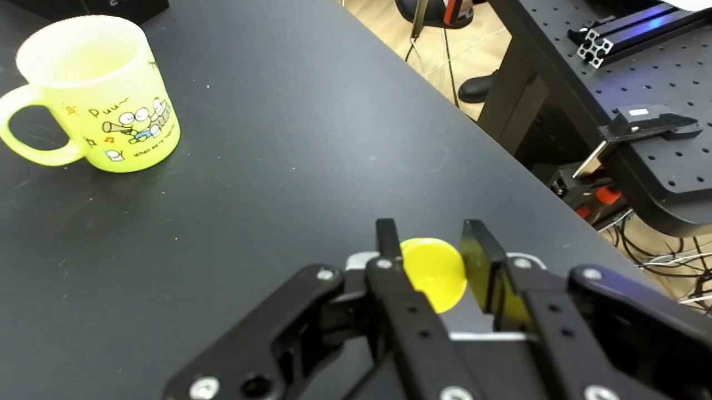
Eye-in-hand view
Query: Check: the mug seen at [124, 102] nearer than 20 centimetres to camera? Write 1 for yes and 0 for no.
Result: 0
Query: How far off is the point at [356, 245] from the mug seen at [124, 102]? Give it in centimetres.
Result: approx 20.7 centimetres
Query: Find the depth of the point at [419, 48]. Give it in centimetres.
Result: 179.9 centimetres.
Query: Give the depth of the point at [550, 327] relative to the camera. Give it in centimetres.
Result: It's about 9.0 centimetres away.
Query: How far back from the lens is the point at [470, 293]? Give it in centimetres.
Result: It's about 31.4 centimetres away.
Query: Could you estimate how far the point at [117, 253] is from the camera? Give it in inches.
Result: The camera is 12.4 inches from the point at [117, 253].
